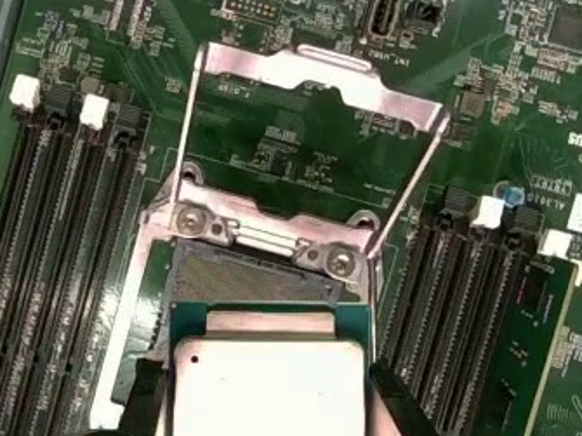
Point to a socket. column 266, row 277
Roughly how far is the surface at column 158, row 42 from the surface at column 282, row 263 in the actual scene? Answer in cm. 7.8 centimeters
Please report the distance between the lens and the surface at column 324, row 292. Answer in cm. 21.5 centimeters
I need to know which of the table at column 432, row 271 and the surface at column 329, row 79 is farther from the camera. I can't see the table here.
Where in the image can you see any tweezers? No tweezers in view, so I can't say.
